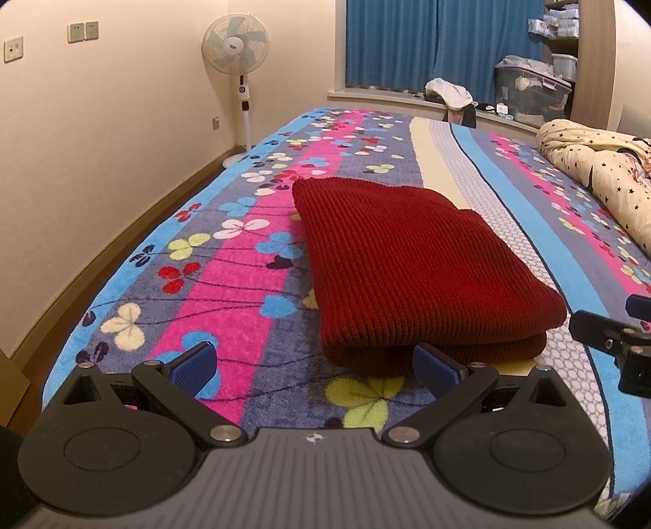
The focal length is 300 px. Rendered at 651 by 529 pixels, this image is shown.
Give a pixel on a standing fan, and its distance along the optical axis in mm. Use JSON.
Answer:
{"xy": [240, 61], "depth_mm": 1550}

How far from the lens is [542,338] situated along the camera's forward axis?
24.6 cm

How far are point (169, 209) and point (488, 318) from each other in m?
1.691

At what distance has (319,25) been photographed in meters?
1.558

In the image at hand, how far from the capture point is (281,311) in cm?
32.1

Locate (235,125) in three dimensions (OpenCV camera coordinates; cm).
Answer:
(-62.0, -111.0, 204.7)

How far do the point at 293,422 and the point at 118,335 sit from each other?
0.214 meters

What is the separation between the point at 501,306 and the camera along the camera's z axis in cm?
23.2

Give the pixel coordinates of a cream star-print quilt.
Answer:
(602, 175)

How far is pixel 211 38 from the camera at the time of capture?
1393 millimetres

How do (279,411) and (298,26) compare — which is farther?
(298,26)

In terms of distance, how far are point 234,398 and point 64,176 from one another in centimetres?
120.1

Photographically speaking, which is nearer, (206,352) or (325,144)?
(206,352)

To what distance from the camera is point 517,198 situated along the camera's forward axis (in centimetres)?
62.7

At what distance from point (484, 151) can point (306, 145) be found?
694mm

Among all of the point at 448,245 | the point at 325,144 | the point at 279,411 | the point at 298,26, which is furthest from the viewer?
the point at 298,26

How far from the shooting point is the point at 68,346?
26.8cm

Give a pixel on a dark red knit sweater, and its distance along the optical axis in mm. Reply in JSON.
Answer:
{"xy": [411, 269], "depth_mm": 254}

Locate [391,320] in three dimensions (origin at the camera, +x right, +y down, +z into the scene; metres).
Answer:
(0.054, 0.035, 0.214)

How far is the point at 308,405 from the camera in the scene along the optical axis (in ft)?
0.778
